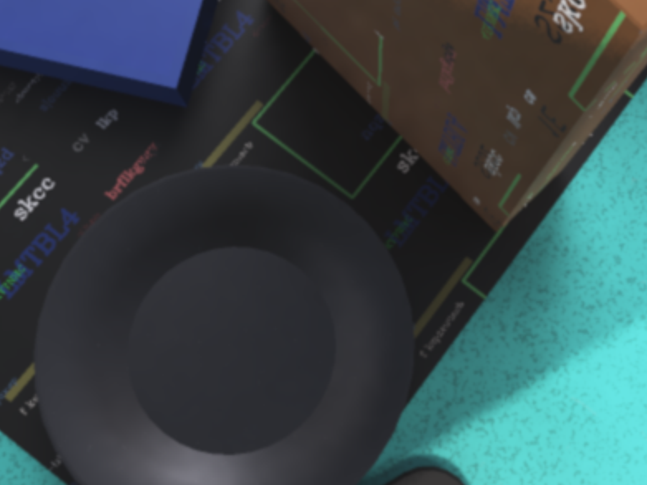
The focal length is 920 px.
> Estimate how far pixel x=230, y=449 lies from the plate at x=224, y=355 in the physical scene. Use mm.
50 millimetres
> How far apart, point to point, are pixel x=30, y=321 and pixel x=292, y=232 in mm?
150 millimetres
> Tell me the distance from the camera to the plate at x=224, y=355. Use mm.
521 millimetres
